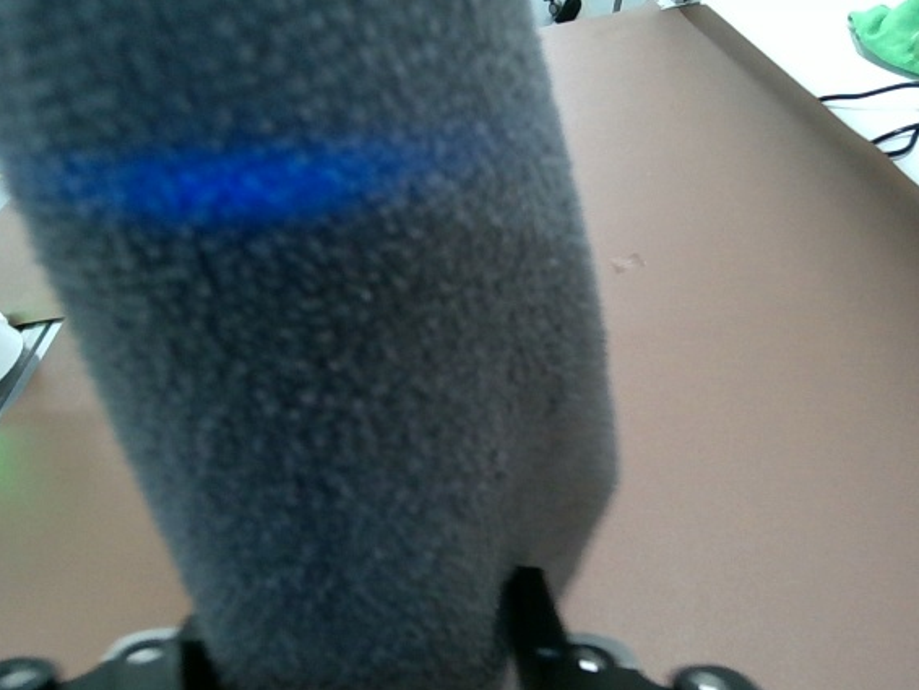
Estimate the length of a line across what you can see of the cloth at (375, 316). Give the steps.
True size ≈ 8.7 cm
Endpoints: (99, 389), (590, 261)
Apparent size = √((590 − 99)² + (389 − 261)²) = 507 px
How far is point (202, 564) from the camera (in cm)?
10.5
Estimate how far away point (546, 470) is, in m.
0.132
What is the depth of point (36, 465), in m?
0.571
